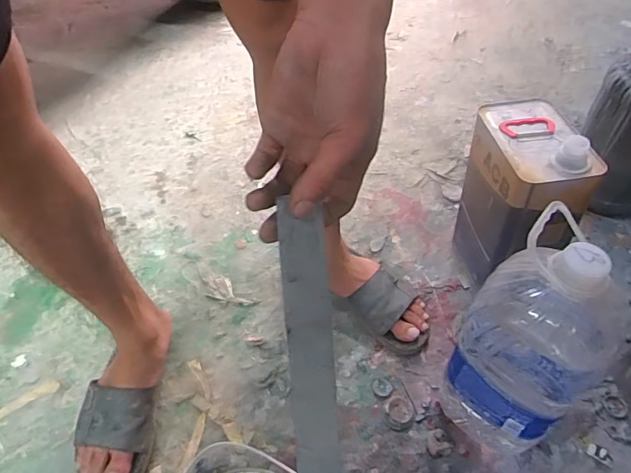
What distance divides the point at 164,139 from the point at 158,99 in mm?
169

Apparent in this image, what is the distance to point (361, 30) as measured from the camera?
25.6 centimetres

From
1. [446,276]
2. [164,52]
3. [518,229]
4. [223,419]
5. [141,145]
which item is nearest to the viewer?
[518,229]

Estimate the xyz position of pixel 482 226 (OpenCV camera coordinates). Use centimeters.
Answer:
(25.8, -1.6, 69.0)

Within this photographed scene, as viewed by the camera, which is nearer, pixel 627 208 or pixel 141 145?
pixel 627 208

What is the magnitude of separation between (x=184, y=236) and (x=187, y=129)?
335 mm

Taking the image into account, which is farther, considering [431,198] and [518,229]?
[431,198]

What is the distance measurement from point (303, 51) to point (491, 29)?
127.3 centimetres

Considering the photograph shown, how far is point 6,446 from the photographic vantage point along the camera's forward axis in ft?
2.18

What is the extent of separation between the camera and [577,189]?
54.4 cm

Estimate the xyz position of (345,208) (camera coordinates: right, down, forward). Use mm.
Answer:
(23, -21, 342)

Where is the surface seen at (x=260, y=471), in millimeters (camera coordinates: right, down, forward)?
(-57, 243, 475)

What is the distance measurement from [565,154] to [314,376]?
1.430ft

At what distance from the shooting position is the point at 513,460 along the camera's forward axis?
620mm

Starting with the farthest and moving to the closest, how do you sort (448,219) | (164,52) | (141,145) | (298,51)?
(164,52), (141,145), (448,219), (298,51)

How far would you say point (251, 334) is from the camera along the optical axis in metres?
0.75

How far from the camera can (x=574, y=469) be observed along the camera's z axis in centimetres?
62.1

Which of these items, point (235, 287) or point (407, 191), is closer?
point (235, 287)

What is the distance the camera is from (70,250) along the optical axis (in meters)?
0.50

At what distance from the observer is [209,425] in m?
0.67

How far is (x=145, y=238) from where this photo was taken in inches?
34.83

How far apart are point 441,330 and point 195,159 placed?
64.2 cm

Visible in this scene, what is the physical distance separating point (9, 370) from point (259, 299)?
1.333 ft
